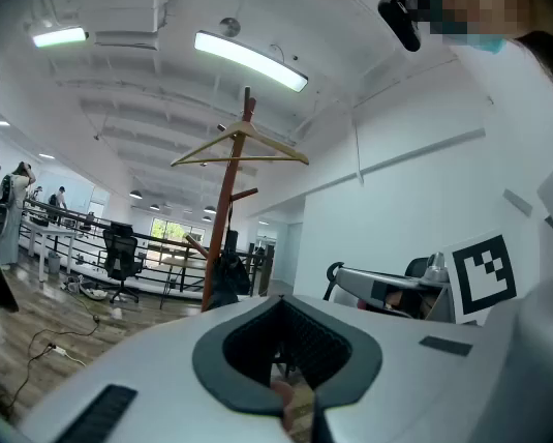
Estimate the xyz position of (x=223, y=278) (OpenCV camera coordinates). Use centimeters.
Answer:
(-13.1, 14.3, 36.5)

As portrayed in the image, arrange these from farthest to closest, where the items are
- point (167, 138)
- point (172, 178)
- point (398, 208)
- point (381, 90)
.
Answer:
point (172, 178) > point (167, 138) > point (381, 90) > point (398, 208)

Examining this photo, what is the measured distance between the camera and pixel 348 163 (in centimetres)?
170.0

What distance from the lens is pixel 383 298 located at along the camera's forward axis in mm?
133

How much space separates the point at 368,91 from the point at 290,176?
1.895m

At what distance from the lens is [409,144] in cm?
109.2

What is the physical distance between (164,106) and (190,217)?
344.1 centimetres

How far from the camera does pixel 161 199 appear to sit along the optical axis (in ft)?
14.848

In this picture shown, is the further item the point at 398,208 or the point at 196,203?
the point at 196,203

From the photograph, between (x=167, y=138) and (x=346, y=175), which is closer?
(x=346, y=175)

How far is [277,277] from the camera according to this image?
429.1cm

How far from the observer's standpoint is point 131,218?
12.960 feet

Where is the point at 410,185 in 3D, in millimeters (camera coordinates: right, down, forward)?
(1177, -312, 1102)

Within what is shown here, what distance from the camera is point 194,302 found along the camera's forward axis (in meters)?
2.624

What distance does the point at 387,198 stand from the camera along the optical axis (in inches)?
50.60

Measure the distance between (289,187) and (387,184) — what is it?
176.7cm

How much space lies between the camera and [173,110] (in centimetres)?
240.4

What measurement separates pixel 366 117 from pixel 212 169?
408.7 cm

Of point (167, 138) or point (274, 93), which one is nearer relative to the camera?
point (274, 93)

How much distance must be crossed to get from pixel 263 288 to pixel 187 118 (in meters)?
3.909

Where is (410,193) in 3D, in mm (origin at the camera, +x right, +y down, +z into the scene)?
(1159, -245, 1093)

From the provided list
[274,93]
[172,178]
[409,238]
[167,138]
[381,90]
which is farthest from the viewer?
[172,178]

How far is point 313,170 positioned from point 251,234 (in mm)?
2859
